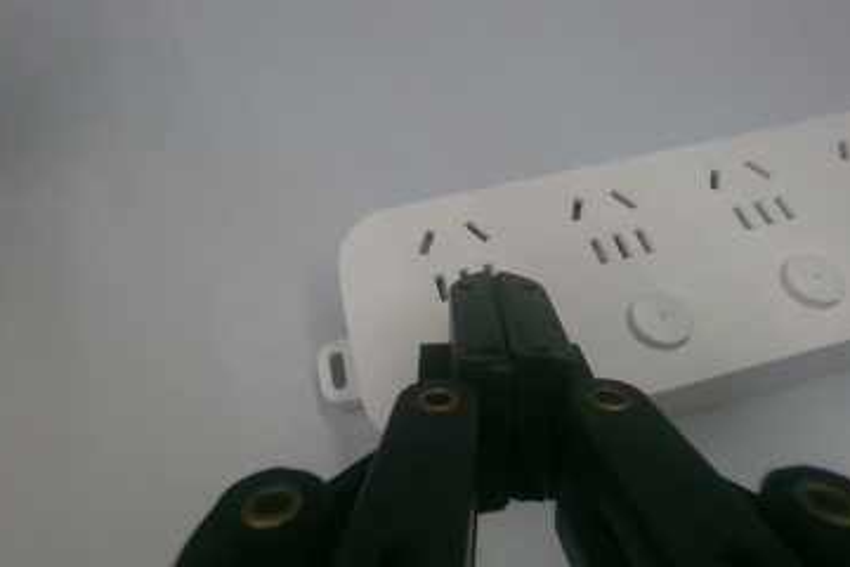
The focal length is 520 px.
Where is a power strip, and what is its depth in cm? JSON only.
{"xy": [733, 256], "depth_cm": 13.2}
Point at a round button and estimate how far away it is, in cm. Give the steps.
Position in the image: (659, 320)
Endpoints: (629, 320), (690, 320)
Apparent size = 690 − 629 = 61 px
Real size ≈ 1.5 cm
Depth = focal length × real size ÷ apparent size = 520 × 1.5 ÷ 61 = 12.8 cm
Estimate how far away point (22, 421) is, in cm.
14.5
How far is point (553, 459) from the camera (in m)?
0.074
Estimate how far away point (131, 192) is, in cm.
18.6
